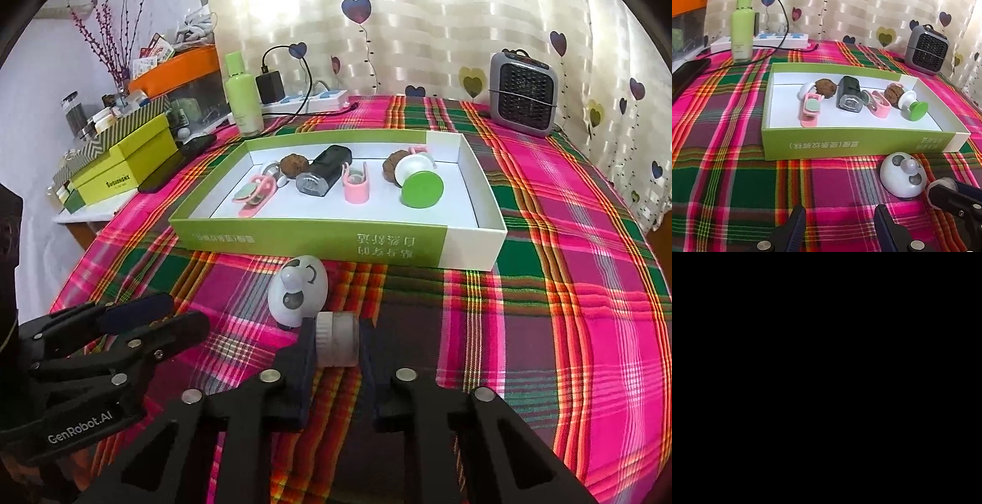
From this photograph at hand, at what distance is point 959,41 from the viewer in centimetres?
52.3

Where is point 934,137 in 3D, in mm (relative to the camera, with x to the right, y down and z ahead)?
(115, 8, 175)

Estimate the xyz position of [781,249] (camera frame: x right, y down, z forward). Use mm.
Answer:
(-21, 53, 67)

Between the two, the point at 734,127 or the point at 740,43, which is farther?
the point at 740,43

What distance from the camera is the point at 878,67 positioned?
40.0cm

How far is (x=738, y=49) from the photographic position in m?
0.317

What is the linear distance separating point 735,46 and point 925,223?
40.5 cm

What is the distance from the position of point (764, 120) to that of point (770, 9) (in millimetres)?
538

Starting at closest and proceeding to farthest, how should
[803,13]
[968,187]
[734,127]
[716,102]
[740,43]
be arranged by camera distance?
[968,187]
[734,127]
[716,102]
[740,43]
[803,13]

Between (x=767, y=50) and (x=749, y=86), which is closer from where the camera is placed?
(x=749, y=86)

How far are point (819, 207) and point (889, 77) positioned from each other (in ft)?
0.782

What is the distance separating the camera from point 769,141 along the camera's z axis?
0.142m

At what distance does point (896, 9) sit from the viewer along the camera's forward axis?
0.517m

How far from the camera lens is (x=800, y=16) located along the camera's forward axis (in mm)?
503

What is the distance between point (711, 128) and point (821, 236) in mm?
164

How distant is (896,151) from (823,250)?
121mm

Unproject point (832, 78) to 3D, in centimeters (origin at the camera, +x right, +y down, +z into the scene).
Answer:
(0.8, -7.1, 27.3)

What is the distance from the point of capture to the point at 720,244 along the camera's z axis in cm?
9.5

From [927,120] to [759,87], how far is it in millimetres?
252

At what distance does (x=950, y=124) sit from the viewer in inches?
8.84

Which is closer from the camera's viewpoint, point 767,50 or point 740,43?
point 740,43

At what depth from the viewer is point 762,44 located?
408 mm

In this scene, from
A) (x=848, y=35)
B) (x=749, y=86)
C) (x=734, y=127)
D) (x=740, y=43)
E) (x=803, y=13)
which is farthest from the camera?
(x=848, y=35)
